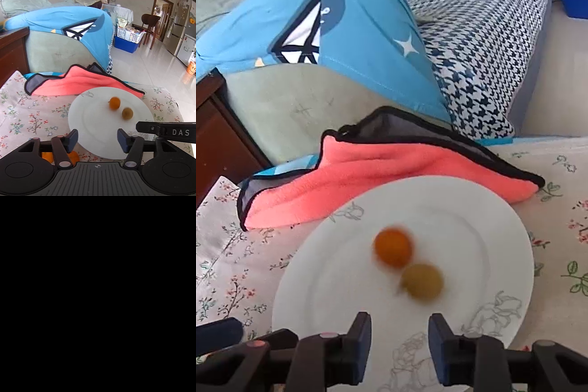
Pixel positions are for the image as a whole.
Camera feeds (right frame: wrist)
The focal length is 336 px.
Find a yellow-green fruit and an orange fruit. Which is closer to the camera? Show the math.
Yellow-green fruit: at (422, 283), depth ≈ 22.7 cm
Orange fruit: at (393, 246), depth ≈ 25.0 cm
Compare the depths: 22.7 < 25.0
Closer to the camera: yellow-green fruit
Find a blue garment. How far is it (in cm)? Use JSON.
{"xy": [329, 38], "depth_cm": 29.6}
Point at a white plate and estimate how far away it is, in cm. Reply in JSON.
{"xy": [329, 299], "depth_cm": 26.1}
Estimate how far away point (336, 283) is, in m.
0.27
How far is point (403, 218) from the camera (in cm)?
28.3
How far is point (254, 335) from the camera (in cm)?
27.2
